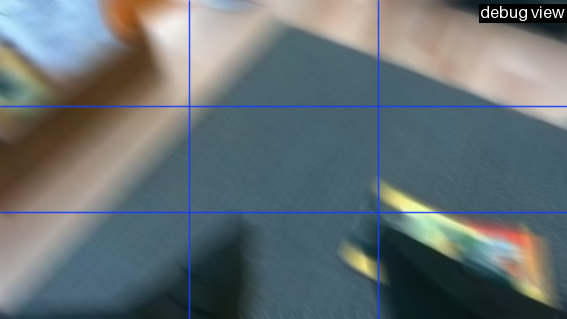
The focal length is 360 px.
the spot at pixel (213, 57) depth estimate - 36.1 centimeters
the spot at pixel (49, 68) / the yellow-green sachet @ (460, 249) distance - 33.8 centimeters
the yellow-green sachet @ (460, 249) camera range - 24.0 centimeters
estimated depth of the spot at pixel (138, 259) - 23.9 centimeters
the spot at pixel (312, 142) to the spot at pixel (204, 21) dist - 19.6 centimeters
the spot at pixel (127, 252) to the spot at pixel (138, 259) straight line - 1.0 centimeters
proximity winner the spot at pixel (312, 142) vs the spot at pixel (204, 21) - the spot at pixel (312, 142)
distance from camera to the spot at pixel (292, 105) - 32.5 centimeters
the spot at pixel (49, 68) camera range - 28.9 centimeters
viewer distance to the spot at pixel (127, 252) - 24.2 centimeters
